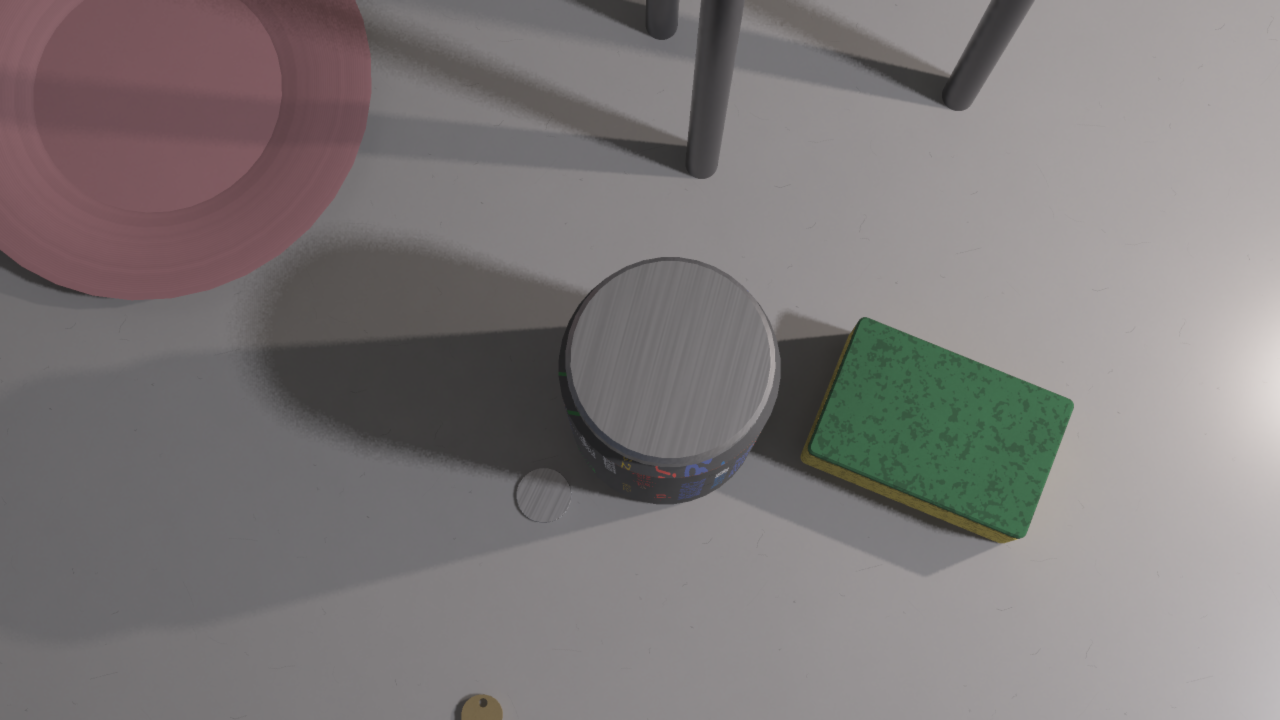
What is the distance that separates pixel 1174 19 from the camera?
82.3cm

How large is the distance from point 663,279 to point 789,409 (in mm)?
160

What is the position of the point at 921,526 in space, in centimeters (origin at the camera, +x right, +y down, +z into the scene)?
(12.7, 7.5, 78.3)

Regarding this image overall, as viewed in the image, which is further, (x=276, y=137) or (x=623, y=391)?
(x=276, y=137)

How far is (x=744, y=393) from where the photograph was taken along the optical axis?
2.118 feet

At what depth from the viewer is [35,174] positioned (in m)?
0.80

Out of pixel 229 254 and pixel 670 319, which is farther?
pixel 229 254

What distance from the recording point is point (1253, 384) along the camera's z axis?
794 millimetres

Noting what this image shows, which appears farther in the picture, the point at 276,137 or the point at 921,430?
the point at 276,137

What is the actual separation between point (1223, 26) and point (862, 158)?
184 mm

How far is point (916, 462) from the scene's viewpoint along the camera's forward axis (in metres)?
0.75

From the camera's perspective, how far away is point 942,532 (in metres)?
0.78

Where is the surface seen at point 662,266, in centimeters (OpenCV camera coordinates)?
(0.8, -3.5, 65.4)

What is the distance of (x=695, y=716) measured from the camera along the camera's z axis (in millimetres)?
769

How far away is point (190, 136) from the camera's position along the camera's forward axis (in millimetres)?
809

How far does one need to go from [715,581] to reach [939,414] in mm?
125

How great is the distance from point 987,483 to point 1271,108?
0.24m
